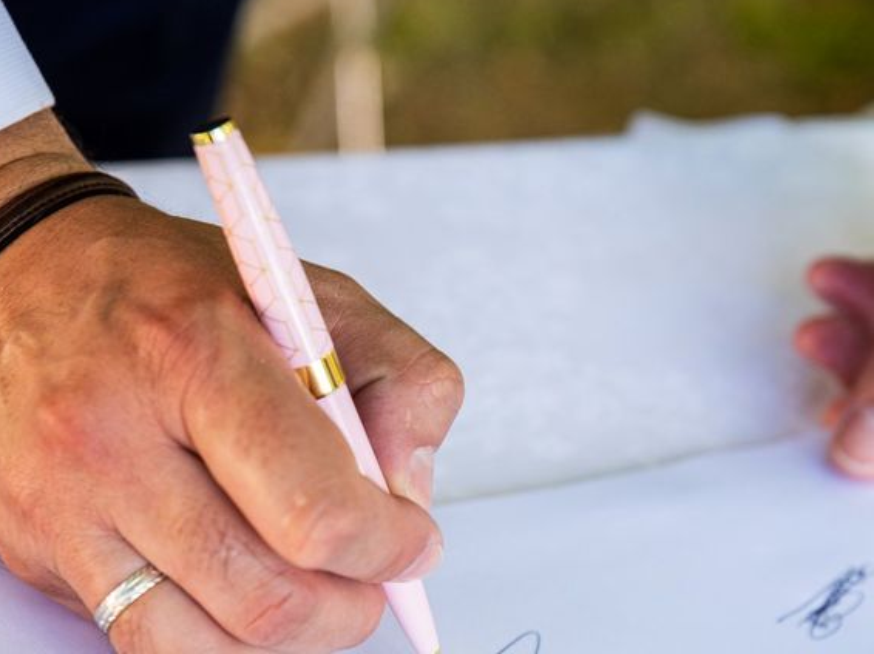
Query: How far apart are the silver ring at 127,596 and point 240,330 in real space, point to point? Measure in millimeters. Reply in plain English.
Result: Just about 67 mm.
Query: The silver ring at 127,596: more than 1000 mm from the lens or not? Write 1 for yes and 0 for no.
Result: 0
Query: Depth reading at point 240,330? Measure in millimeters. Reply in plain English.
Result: Roughly 389 mm.
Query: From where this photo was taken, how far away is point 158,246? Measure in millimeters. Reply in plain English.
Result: It's 410 mm away.
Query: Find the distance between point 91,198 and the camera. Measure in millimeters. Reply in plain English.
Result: Point 91,198 sits about 432 mm away.
